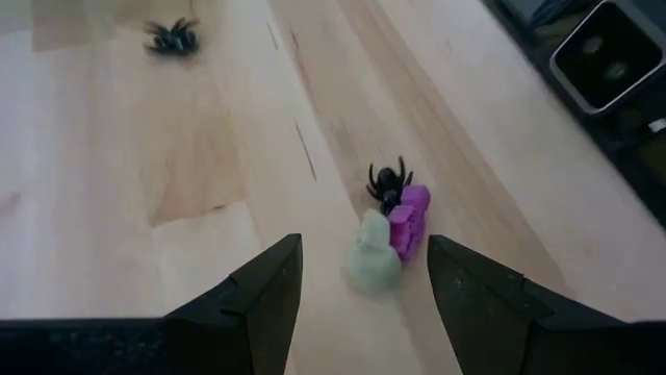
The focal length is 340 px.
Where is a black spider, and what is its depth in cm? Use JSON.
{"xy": [385, 189], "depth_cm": 16.0}
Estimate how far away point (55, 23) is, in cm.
19.4
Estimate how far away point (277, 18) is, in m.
0.209
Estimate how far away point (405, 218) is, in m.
0.144
